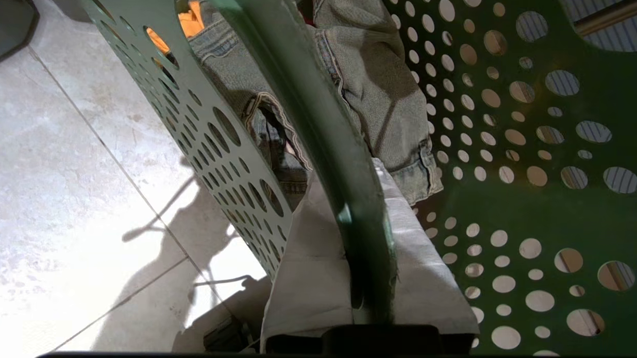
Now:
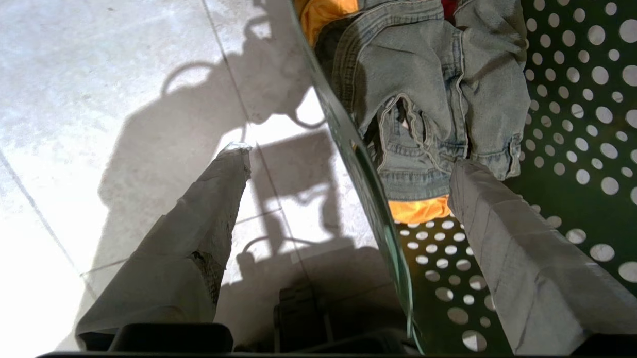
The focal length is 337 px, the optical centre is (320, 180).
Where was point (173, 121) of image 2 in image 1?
[66, 206]
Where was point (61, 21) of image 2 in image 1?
out of view
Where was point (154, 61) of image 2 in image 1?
[37, 160]
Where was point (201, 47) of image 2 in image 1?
[78, 138]
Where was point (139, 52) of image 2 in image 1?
[21, 156]
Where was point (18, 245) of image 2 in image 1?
out of view
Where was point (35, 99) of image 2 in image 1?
out of view
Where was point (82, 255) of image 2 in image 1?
out of view
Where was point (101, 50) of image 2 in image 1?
out of view
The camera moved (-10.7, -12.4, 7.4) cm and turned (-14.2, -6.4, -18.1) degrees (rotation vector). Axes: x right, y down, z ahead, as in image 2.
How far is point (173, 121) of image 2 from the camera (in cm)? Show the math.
Same point in image 1: (66, 206)
Lens distortion: small
With the camera's turn undone = (66, 206) rotated by (14.2, 6.4, 18.1) degrees = (129, 52)
Parallax in y = 52 - 121 = -69 px
Pixels from centre = 52 - 180 = -128 px
Depth = (focal length * move down - pixels from centre * move ahead) / parallax = (337 * (-12.4) - (-128) * 7.4) / (-69) = (-4178.8 - (-947.2)) / (-69) = -3231.6 / (-69) = 46.8 cm
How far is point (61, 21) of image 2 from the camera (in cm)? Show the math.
Same point in image 1: out of view, so can't triangulate
Estimated depth: about 40.6 cm
